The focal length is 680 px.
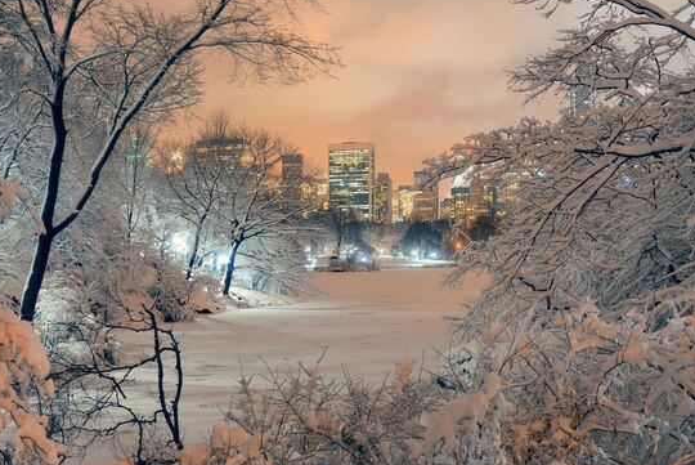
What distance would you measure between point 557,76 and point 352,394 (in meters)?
4.37

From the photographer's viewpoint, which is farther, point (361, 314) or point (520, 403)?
point (361, 314)

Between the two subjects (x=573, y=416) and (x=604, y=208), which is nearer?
(x=573, y=416)

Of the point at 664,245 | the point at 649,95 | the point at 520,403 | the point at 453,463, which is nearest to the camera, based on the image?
the point at 453,463

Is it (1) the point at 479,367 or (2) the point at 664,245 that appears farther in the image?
(2) the point at 664,245

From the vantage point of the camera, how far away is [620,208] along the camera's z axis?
816 cm

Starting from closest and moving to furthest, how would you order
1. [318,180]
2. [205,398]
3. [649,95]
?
[649,95] → [205,398] → [318,180]

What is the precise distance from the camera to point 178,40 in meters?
11.6

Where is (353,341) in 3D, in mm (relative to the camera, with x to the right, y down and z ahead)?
(162, 3023, 18853)

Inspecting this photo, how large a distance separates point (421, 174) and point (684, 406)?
12.3 ft

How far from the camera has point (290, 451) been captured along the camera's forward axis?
4728mm

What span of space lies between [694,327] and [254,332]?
18373 millimetres

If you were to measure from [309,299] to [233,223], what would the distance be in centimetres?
618

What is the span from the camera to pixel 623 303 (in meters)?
7.35

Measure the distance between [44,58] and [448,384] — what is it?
28.5 feet

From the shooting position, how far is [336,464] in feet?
16.1

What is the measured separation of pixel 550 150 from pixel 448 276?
6.53 ft

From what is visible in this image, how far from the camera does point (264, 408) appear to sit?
16.1 feet

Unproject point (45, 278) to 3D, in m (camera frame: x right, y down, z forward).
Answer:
(-7.73, 1.19, 17.65)

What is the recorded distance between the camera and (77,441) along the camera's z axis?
29.3 ft

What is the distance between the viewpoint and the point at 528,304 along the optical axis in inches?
280

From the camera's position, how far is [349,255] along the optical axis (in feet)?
254

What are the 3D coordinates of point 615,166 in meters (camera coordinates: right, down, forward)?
(2.64, -0.64, 6.65)
